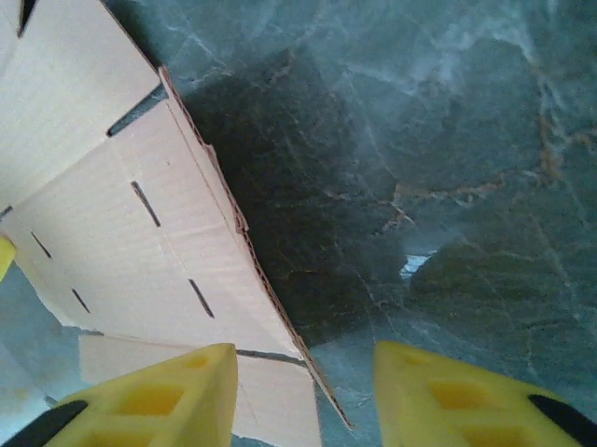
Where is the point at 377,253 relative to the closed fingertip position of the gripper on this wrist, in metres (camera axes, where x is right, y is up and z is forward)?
(0.019, 0.027, 0.001)

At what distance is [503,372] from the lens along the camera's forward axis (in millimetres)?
91

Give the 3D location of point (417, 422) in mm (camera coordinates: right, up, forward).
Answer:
(19, -34, 61)

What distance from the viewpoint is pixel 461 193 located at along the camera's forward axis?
0.07 metres

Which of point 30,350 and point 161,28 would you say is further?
point 30,350

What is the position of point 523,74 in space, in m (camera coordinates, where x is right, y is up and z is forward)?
(0.037, 0.024, 0.060)

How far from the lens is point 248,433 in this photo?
0.20m

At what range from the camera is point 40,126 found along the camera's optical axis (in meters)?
0.16

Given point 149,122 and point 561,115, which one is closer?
point 561,115

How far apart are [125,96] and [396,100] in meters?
0.09

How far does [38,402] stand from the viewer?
65.6 cm

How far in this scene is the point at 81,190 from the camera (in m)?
0.17

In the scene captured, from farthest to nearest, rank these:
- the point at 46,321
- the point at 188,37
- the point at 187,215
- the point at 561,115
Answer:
the point at 46,321 > the point at 187,215 > the point at 188,37 > the point at 561,115

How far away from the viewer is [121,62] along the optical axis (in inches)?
4.22

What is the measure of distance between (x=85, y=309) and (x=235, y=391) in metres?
0.21

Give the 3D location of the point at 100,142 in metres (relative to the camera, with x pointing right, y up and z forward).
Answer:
(-0.075, 0.029, 0.135)

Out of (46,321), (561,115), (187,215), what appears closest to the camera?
(561,115)

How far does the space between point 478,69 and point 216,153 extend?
73 mm

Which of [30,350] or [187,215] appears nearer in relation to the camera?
[187,215]

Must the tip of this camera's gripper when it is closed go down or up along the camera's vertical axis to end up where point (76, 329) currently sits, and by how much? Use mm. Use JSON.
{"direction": "down", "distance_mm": 54}

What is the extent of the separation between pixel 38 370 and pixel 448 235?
657 millimetres

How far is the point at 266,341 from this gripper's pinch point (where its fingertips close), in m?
0.05

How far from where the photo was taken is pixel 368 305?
10.5 cm

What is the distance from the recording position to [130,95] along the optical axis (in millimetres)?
112

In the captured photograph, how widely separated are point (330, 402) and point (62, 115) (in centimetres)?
15.3

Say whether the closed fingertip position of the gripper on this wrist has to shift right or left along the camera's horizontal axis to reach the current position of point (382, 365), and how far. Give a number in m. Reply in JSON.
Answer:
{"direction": "right", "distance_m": 0.018}

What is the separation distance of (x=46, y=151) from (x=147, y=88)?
0.09 m
